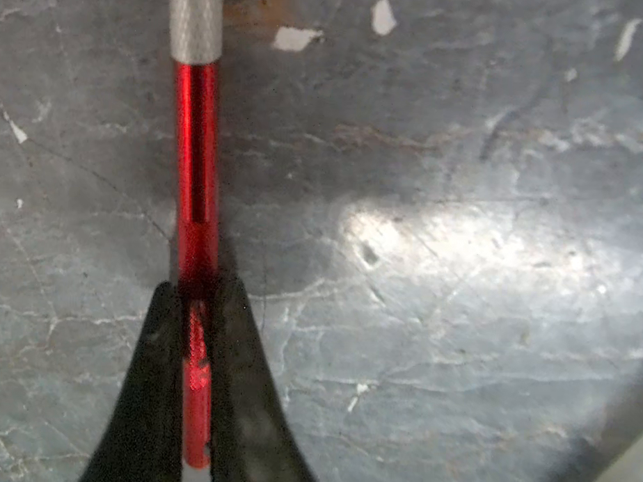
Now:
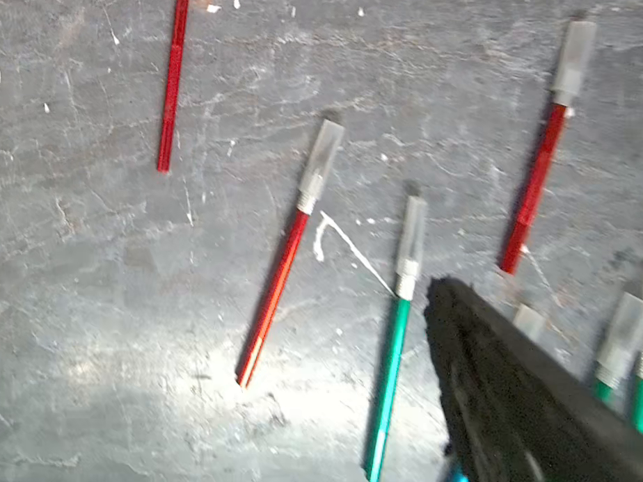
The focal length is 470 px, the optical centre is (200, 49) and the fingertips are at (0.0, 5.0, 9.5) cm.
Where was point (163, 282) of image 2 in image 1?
out of view
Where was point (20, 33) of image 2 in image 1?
out of view
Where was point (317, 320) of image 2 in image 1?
out of view
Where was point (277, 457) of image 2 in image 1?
out of view
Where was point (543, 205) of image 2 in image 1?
out of view
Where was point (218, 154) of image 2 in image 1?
[322, 405]
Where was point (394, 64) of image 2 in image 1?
out of view
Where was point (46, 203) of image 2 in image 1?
out of view
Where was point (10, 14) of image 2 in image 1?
out of view
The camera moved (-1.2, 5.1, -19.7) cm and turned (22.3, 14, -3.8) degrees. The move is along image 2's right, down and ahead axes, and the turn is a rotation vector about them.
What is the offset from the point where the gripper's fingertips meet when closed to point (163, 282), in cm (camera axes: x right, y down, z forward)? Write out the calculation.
Match in image 1: out of view, so can't triangulate
Depth ≈ 26.1 cm
Right of the camera ≈ -2.0 cm
Down from the camera ≈ 12.2 cm
From the fingertips = (right, down, depth) - fingertips = (-2.0, 12.2, 26.1) - (0.0, 5.0, 9.5) = (-2.0, 7.2, 16.6) cm
Between the fingers? no
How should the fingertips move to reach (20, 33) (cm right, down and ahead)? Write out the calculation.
Match in image 1: out of view, so can't triangulate
Depth ≈ 26.7 cm
Right of the camera = (x - centre x) × depth / focal length = (20 - 200) × 26.7 / 470 = -10.2 cm
Down from the camera = (y - centre y) × depth / focal length = (33 - 49) × 26.7 / 470 = -0.9 cm
From the fingertips = (right, down, depth) - fingertips = (-10.2, -0.9, 26.7) - (0.0, 5.0, 9.5) = (-10.2, -5.9, 17.2) cm
Between the fingers? no
